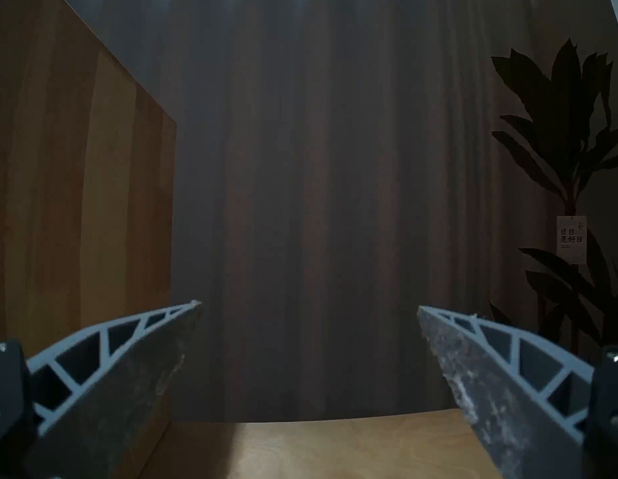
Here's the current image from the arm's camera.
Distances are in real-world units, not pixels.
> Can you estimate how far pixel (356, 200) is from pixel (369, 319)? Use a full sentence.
The Euclidean distance from pixel (369, 319) to pixel (356, 200) measures 358 millimeters.
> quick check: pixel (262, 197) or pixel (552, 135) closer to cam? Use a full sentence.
Weighing pixel (262, 197) against pixel (552, 135) for camera distance, the nearer is pixel (552, 135).
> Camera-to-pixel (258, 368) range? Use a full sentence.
Pixel (258, 368) sits 924 millimeters from the camera.
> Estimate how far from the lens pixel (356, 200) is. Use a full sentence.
The camera sees pixel (356, 200) at a depth of 963 millimeters.
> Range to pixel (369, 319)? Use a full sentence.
The range from the camera to pixel (369, 319) is 964 millimeters.
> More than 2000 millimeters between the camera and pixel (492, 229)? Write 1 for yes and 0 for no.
0
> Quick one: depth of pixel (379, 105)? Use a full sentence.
Measured from the camera, pixel (379, 105) is 970 millimeters away.
